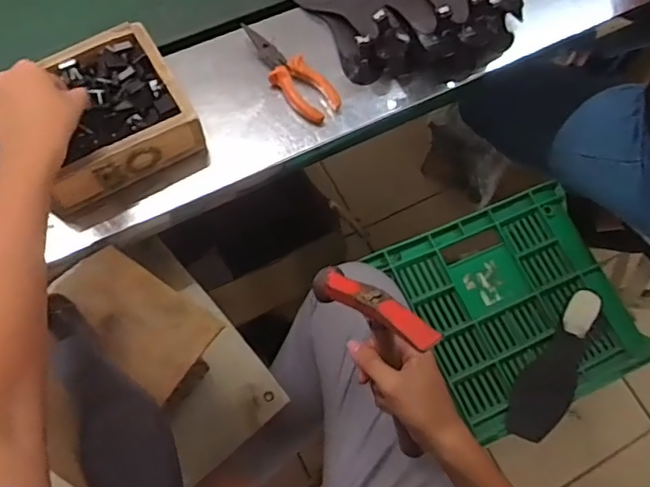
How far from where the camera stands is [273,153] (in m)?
0.663

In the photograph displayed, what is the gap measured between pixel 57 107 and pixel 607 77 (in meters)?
1.196

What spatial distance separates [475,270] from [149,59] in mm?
538

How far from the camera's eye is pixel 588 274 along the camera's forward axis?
2.640 feet

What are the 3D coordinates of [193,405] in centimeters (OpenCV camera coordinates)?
(-15.0, 18.6, 62.1)

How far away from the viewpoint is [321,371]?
711mm

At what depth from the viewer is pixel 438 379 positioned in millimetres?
503

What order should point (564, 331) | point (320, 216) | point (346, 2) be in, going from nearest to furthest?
point (346, 2), point (564, 331), point (320, 216)

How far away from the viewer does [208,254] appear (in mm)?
1263

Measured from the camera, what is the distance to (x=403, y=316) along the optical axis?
17.85 inches

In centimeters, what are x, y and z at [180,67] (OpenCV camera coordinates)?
(-18.0, -21.9, 67.3)

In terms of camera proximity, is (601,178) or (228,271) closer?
(601,178)

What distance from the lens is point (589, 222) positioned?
42.28 inches

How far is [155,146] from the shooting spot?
0.566m

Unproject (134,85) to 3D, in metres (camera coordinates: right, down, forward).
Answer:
(-0.202, -0.168, 0.576)

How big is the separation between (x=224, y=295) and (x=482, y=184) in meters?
0.654

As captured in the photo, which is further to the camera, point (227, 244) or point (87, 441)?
point (227, 244)

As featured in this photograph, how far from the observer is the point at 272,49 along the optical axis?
25.70 inches

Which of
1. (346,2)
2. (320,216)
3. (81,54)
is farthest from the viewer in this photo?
(320,216)

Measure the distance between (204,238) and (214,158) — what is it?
604 mm

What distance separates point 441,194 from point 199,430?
109.5 centimetres

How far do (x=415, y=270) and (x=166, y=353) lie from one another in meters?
0.426

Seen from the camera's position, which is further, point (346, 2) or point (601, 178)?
point (601, 178)
